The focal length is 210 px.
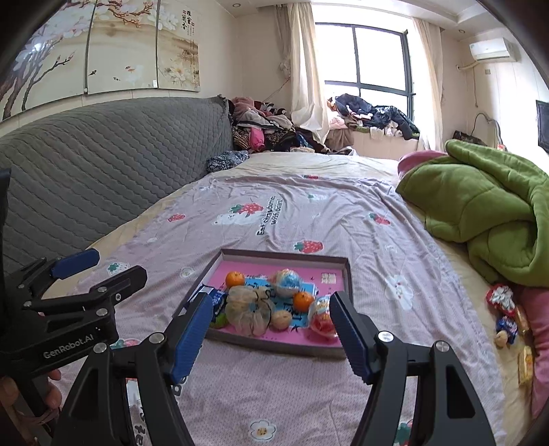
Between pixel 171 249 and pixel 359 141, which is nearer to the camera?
pixel 171 249

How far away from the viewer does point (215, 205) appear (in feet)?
2.584

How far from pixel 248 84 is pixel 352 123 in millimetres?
1461

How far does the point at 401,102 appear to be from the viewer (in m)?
2.354

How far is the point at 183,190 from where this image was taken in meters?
1.007

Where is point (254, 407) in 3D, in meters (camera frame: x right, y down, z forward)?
(-0.024, 0.221, 0.213)

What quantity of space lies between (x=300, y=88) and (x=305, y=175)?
5.883 ft

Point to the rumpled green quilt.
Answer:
(480, 213)

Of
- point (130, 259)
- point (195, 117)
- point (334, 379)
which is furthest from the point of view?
point (195, 117)

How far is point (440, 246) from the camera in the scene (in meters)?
0.480

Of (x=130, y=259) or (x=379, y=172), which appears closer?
(x=130, y=259)

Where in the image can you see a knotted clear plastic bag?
(248,314)

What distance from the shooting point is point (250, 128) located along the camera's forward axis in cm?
178.9

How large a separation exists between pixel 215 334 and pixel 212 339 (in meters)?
0.020

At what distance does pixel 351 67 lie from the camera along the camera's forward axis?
2.296 metres

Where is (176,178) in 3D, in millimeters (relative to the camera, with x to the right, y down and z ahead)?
(-555, -359, 1098)

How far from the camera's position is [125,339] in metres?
0.295

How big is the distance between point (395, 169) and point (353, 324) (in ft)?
4.700

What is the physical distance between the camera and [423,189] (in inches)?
23.97
